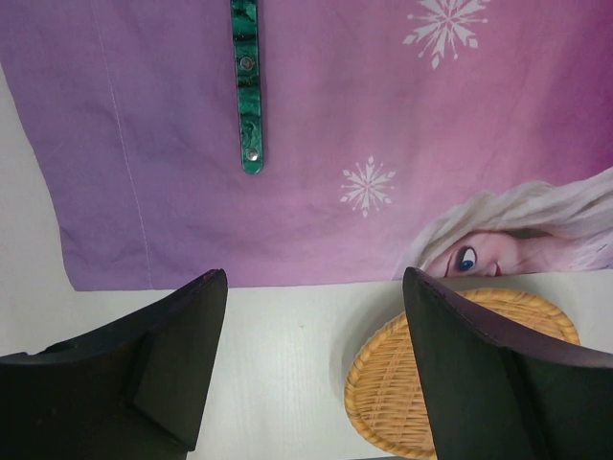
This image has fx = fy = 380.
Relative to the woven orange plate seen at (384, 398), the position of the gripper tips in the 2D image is higher.
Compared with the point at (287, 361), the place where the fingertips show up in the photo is higher.
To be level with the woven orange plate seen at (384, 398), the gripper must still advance 7 mm.
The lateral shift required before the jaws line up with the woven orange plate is 57 mm to the right.
